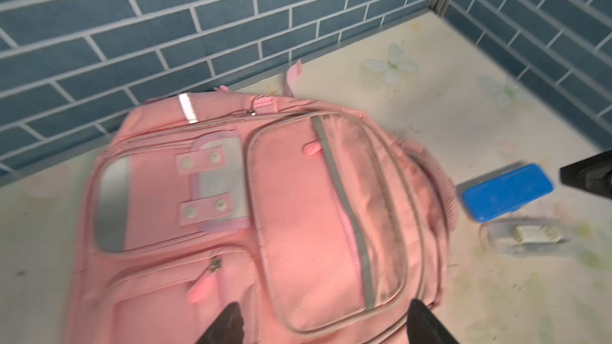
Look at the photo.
Is the zip slider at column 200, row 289 lost if only the left half of the frame is kept?
No
In a top-bottom mirrored copy of this photo, which side shows the zip slider, right or left?
Left
